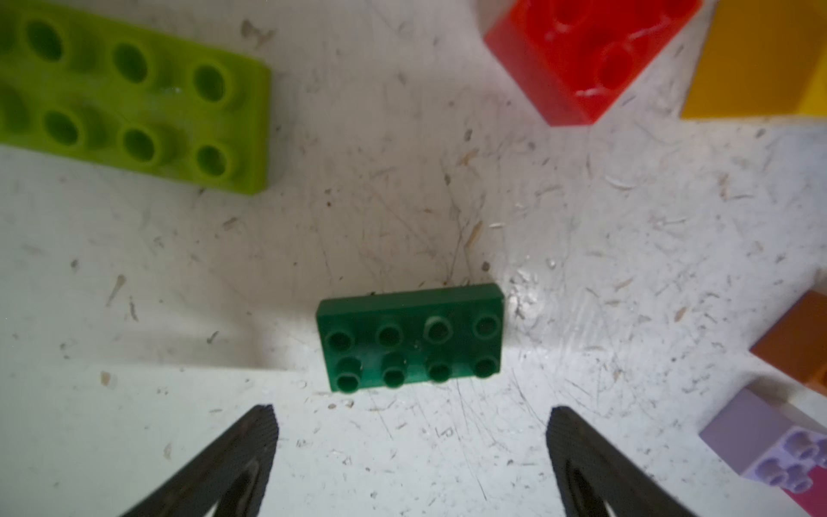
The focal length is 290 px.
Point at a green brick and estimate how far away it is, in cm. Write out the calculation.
Location: (400, 338)
Opposite edges: (322, 347), (502, 330)
Span in the image = sqrt((502 - 322)^2 + (347 - 330)^2) = 181 px
Actual span ≈ 6.0 cm
Distance = focal length * actual span / span in the image = 290 * 6.0 / 181 = 9.6 cm
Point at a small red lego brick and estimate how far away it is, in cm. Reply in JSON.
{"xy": [573, 49], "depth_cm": 6.4}
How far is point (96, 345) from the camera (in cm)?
10.2
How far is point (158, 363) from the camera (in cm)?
10.6
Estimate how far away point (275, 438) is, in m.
0.096
